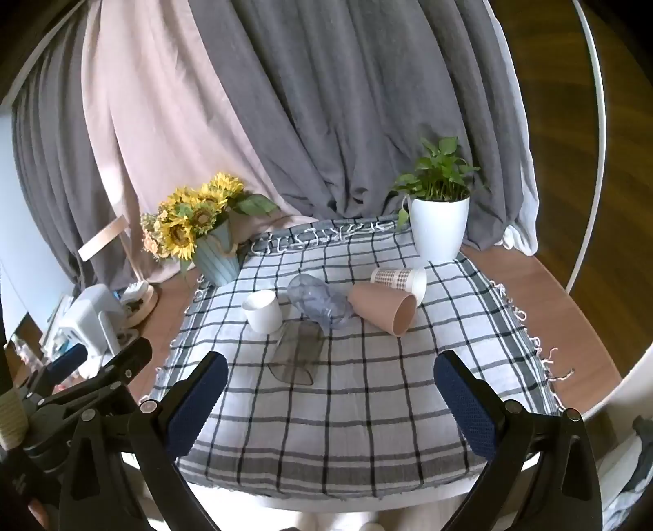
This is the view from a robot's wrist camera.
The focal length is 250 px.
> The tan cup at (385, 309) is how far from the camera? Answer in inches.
Approximately 15.1 inches.
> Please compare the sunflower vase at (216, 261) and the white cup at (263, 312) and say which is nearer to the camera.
The white cup is in front.
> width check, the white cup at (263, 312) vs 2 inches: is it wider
Yes.
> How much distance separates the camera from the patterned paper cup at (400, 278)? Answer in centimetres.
Its depth is about 43.2 centimetres.
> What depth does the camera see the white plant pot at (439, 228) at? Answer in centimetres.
About 47.7 centimetres from the camera.
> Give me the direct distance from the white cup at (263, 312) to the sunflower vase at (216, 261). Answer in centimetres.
The distance is about 24.7 centimetres.
